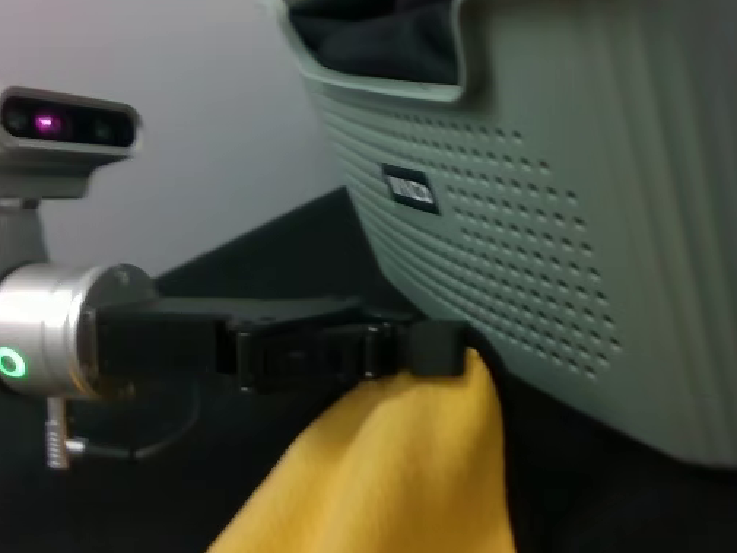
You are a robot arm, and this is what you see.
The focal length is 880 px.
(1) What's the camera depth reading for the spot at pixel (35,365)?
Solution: It's roughly 31.7 cm from the lens.
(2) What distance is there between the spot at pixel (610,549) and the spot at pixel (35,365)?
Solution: My estimate is 21.0 cm.
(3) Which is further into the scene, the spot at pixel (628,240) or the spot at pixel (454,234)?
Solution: My answer is the spot at pixel (454,234).
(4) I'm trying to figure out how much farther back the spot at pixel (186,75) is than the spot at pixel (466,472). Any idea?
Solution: Depth difference is 40.2 cm.
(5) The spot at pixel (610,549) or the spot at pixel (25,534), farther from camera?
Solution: The spot at pixel (25,534) is the farther one.
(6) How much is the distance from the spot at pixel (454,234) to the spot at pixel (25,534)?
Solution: 25.8 cm
